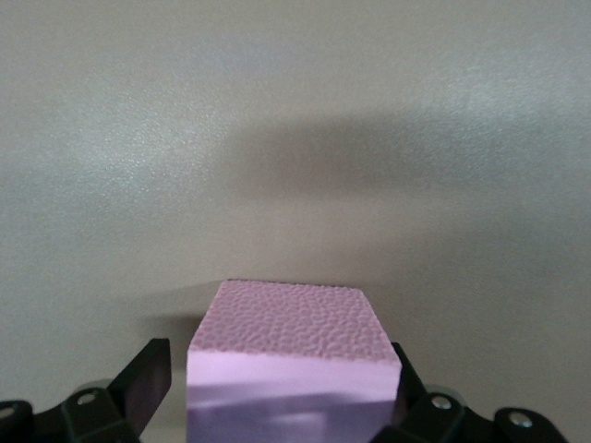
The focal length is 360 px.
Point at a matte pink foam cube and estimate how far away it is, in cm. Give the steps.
Pixel: (294, 364)
Edges: (187, 361), (400, 361)
Span in the image = 400 - 187 = 213 px
Physical span: about 5.9 cm
Distance = focal length * physical span / span in the image = 360 * 5.9 / 213 = 10.0 cm
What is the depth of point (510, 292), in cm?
16.1
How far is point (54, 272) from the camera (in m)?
0.155
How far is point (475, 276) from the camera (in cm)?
15.9
